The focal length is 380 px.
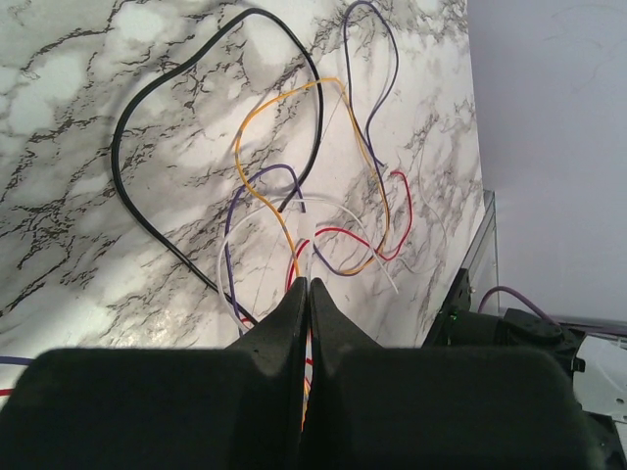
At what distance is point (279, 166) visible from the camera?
0.223 meters

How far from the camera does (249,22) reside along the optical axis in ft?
0.648

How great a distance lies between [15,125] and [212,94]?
0.083m

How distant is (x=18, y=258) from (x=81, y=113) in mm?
55

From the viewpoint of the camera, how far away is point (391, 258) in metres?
0.346

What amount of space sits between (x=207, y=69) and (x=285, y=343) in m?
0.146

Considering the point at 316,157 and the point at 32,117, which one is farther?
the point at 316,157

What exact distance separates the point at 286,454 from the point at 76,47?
14.7 centimetres

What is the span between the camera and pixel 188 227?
0.175m

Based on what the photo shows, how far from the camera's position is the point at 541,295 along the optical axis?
75.1cm

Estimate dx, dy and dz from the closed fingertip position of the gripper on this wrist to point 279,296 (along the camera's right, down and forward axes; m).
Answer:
(-0.014, 0.018, 0.080)

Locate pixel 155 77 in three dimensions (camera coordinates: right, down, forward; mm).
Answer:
(-66, -66, 158)

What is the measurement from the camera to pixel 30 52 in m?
0.123

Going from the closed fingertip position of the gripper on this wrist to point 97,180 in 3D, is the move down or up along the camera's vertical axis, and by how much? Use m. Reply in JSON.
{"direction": "up", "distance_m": 0.039}

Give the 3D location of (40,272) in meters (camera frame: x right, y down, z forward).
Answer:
(-0.093, 0.012, 0.129)

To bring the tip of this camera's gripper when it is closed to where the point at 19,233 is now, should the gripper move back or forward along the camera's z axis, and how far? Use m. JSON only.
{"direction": "back", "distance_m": 0.026}

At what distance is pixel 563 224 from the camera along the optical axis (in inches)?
25.86

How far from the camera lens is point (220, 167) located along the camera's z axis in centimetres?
18.8

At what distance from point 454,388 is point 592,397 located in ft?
1.391

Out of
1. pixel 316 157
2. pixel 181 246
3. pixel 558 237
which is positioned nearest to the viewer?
pixel 181 246

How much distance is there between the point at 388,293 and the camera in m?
0.351

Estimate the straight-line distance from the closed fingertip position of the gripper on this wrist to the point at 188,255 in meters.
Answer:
0.058

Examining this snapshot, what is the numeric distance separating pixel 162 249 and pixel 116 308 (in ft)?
0.099

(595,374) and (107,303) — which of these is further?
(595,374)

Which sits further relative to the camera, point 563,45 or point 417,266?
point 563,45

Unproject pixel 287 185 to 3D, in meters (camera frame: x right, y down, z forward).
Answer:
(-0.015, -0.030, 0.230)

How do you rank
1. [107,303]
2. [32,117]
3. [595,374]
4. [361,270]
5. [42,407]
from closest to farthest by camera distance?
[42,407] < [32,117] < [107,303] < [361,270] < [595,374]
